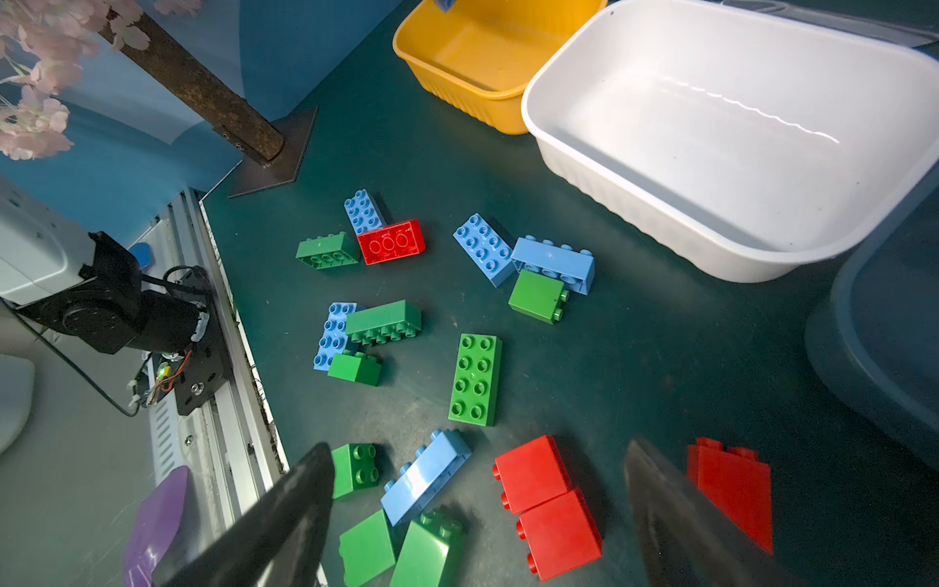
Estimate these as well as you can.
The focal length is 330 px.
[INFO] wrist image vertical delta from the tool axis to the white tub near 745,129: Up by 6.1 centimeters
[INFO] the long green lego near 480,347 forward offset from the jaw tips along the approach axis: 14.8 centimeters
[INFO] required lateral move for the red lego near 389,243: Left
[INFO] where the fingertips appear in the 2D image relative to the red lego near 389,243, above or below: Below
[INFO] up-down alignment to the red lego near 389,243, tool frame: Down by 4.7 centimeters
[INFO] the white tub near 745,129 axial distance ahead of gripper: 23.4 centimeters
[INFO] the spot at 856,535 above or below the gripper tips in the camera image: Below
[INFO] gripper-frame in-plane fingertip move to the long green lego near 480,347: Right by 1.0 centimeters, then down by 8.3 centimeters
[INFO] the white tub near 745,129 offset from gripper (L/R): Right by 23.5 centimeters
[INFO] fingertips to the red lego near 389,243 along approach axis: 26.5 centimeters
